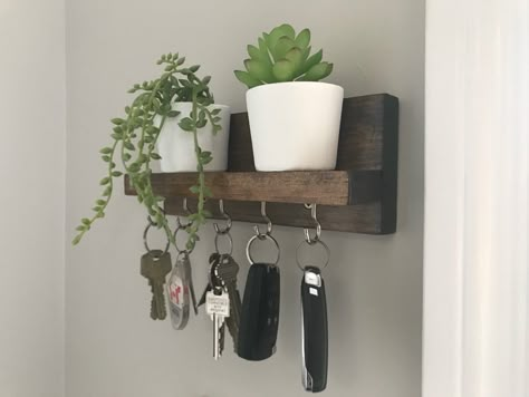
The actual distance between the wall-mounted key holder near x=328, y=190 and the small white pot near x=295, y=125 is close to 58 mm.
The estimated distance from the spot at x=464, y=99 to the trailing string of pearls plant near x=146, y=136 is 275 mm.
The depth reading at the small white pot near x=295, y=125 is 578 mm.
